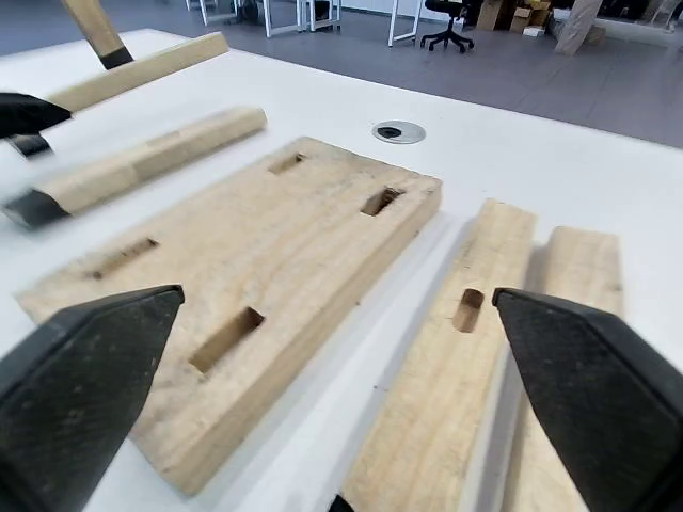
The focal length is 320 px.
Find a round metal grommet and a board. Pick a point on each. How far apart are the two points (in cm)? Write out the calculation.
Round metal grommet: pixel (397, 132), depth ≈ 35.7 cm
Board: pixel (273, 251), depth ≈ 18.4 cm
Offset in the image plane ≈ 17.5 cm
Depth offset = 35.7 - 18.4 = 17.3 cm
Distance = √(offset in the image plane² + depth offset²) = √(17.5² + 17.3²) = 24.6 cm
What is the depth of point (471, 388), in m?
0.130
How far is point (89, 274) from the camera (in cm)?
17.3
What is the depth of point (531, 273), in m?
0.202
